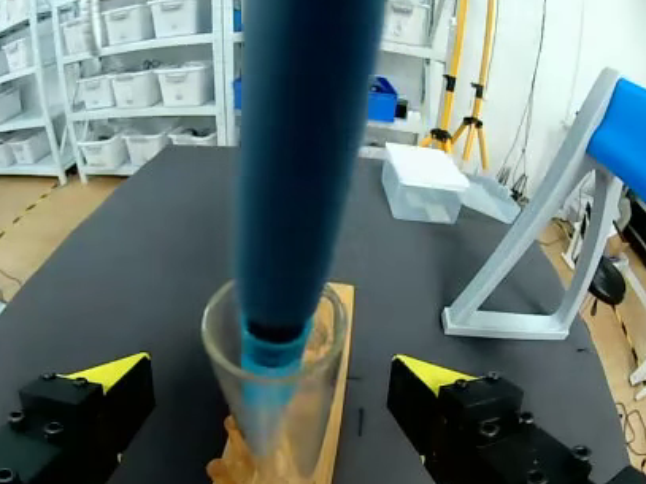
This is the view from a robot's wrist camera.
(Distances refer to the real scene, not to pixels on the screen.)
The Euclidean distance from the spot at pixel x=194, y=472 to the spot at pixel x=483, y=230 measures 465 millimeters.
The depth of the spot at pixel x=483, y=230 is 462 millimeters.
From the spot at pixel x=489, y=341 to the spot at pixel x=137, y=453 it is 327 millimeters.
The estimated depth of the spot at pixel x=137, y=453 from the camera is 180 millimeters.
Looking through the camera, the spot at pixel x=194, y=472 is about 180 millimeters away.
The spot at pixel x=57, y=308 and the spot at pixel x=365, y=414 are 320 millimeters apart.
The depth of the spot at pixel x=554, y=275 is 392 millimeters.
